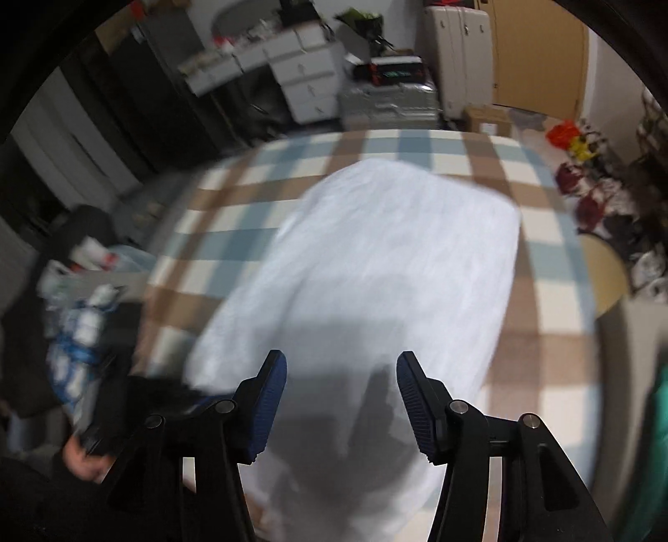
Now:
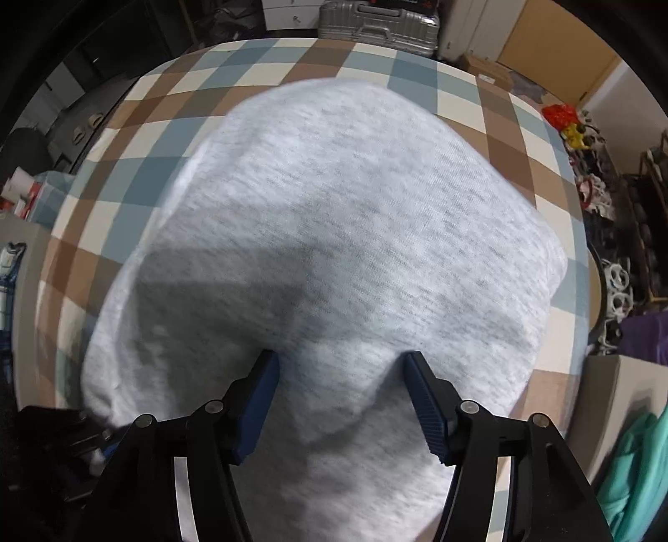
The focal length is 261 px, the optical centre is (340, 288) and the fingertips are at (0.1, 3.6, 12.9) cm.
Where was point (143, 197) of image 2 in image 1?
[235, 255]
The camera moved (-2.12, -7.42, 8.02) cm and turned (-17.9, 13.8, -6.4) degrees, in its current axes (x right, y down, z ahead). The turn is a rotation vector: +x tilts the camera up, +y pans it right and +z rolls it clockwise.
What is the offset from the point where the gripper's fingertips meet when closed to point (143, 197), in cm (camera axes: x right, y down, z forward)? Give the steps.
Same point in image 1: (235, 255)
Lens distortion: too large to triangulate
Depth by eye ≈ 18.2 cm
Right of the camera ≈ -18.6 cm
Down from the camera ≈ -8.6 cm
Offset = (right, down, depth) − fingertips = (-18.6, -8.6, 18.2) − (0.1, 3.6, 12.9) = (-18.7, -12.2, 5.3) cm
Would the fingertips close on that exact spot? no
